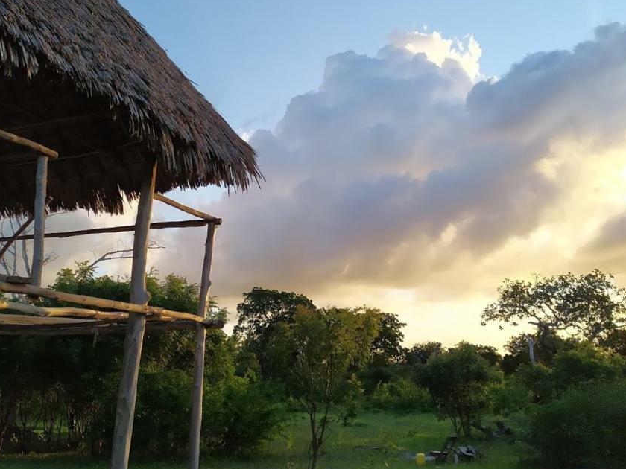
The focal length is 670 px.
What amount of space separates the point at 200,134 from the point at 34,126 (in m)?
1.35

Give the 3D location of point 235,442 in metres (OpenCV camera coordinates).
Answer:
(-1.55, 4.16, 13.57)

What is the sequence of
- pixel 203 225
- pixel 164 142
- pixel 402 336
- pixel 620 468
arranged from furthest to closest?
pixel 402 336, pixel 620 468, pixel 203 225, pixel 164 142

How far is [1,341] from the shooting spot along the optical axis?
501 inches

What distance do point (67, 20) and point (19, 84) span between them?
28.7 inches

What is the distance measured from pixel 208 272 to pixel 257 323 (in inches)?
1173

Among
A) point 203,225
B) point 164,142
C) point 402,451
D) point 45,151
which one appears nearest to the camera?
point 45,151

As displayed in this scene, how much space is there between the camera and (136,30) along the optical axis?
662cm

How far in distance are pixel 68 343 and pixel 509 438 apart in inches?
427

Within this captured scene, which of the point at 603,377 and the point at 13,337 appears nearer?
the point at 13,337

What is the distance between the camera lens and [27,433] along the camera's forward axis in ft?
45.0

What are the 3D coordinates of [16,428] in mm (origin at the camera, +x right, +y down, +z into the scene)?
(-5935, 3884, 13541)

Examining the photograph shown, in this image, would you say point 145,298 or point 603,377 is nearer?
point 145,298

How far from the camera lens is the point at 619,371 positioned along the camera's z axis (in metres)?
15.5

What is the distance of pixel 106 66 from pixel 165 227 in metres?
2.10

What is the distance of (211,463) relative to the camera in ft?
41.1

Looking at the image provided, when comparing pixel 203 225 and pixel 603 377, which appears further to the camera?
pixel 603 377

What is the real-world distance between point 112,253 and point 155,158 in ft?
39.2

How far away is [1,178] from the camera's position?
22.7ft

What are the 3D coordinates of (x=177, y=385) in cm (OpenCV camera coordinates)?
(-255, 285, 1271)

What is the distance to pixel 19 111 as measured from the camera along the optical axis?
5.75 meters

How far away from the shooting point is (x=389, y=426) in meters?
20.1

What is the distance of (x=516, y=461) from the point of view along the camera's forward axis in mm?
13329
